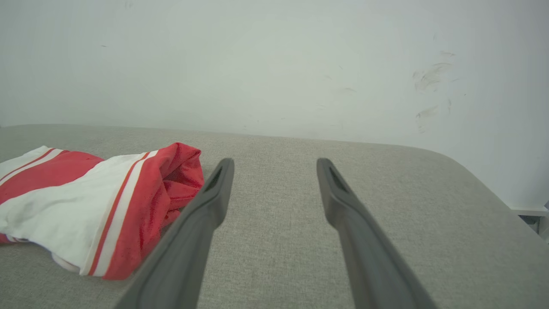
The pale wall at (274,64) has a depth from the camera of 0.51 m.
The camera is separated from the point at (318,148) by 0.39 m.
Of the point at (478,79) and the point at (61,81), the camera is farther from the point at (61,81).
